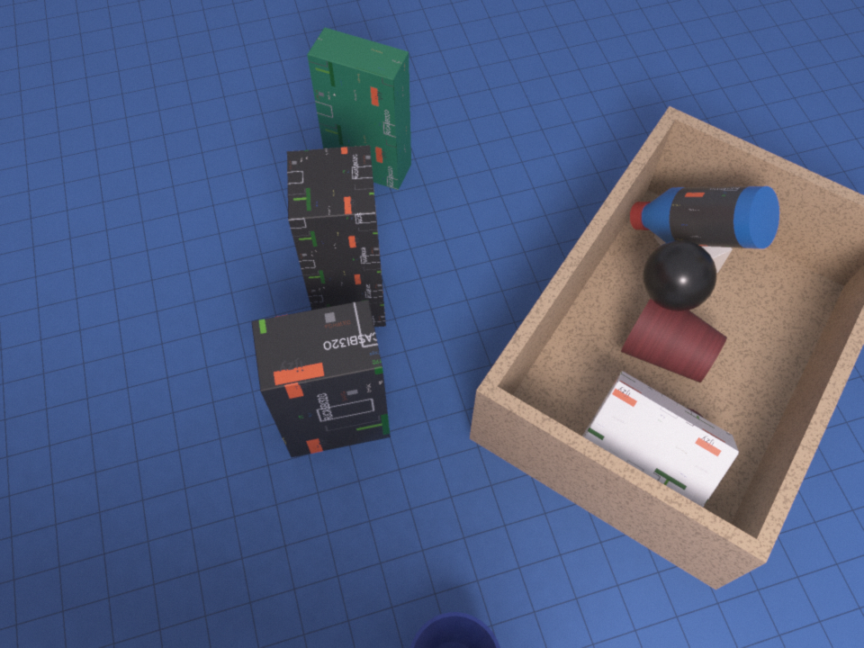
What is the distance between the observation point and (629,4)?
1.07 m

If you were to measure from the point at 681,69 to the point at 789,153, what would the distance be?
6.81 inches

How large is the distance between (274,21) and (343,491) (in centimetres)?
63.9

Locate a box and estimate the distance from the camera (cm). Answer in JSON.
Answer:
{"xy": [364, 100], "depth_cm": 81.0}

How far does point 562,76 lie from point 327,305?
0.45m

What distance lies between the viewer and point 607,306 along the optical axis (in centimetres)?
85.0

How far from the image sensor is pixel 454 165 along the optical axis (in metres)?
0.94

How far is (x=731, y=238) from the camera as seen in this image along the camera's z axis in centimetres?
75.2

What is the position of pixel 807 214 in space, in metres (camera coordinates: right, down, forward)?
(0.383, -0.111, 0.817)

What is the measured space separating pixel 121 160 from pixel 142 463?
37.8 cm

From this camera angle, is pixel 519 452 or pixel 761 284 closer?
pixel 519 452

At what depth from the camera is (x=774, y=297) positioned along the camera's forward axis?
0.86 metres

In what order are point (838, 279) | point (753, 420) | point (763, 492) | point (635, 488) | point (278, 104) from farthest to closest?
1. point (278, 104)
2. point (838, 279)
3. point (753, 420)
4. point (763, 492)
5. point (635, 488)

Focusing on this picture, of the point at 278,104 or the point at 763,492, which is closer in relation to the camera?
the point at 763,492

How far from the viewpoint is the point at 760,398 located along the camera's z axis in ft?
2.63

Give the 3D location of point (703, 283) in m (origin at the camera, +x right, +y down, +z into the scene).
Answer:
(0.244, -0.036, 0.721)

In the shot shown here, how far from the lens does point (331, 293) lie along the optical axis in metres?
0.77

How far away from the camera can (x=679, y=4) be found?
1.07 m
